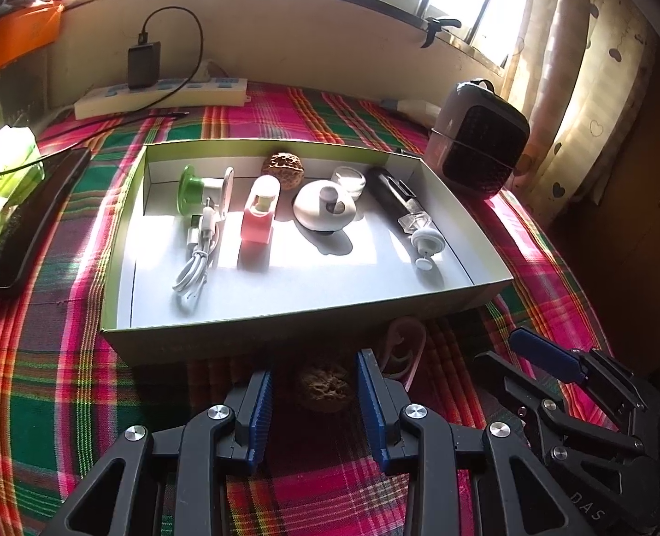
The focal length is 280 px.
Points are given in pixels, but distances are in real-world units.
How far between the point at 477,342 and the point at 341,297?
0.10 m

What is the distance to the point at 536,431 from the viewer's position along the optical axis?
79mm

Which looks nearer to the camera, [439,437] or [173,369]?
[439,437]

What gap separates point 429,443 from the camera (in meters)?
0.06

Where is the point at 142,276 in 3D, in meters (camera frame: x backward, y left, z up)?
(-0.131, 0.102, -0.003)

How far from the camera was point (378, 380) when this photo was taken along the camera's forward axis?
0.310ft

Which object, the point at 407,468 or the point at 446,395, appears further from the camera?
the point at 446,395

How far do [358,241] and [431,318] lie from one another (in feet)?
0.24

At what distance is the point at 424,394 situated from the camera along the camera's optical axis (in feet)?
0.46

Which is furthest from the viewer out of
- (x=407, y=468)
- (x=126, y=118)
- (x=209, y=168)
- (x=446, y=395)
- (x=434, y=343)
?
(x=126, y=118)

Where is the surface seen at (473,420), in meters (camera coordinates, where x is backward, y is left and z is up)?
(-0.135, -0.087, -0.088)

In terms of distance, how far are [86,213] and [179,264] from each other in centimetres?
9.8

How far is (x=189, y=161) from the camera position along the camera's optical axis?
0.18 m

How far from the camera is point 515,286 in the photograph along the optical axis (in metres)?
0.23

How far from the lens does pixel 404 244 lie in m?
0.21

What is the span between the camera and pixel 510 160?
27.1cm

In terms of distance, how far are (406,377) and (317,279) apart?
0.08 m
